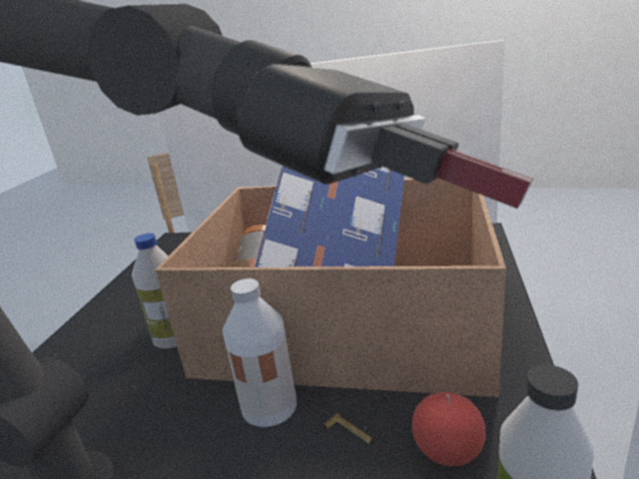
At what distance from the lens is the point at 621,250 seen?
2.550 metres

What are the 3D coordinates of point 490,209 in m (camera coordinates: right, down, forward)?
(0.391, -0.070, 1.118)

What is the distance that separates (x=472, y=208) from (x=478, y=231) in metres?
0.093

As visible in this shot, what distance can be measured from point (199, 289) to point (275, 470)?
222 mm

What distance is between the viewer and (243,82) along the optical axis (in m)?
0.265

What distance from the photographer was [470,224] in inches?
31.11

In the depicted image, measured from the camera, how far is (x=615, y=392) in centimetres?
169.2

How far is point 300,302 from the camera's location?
1.841 feet

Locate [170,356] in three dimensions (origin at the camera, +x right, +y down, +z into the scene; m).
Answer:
(-0.221, 0.174, 0.699)

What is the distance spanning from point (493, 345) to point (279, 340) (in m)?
0.236

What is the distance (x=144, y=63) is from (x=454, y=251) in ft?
2.085

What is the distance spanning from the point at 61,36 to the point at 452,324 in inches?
17.72

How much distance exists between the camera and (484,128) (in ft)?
3.425

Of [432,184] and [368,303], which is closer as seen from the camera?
[368,303]

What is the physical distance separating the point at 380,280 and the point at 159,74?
32.4 cm

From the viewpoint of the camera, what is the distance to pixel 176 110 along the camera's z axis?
1151 millimetres

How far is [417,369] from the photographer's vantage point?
57.1cm

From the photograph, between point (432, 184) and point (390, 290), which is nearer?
point (390, 290)

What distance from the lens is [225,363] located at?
626 millimetres

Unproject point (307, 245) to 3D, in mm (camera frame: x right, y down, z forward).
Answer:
(-16, 8, 609)
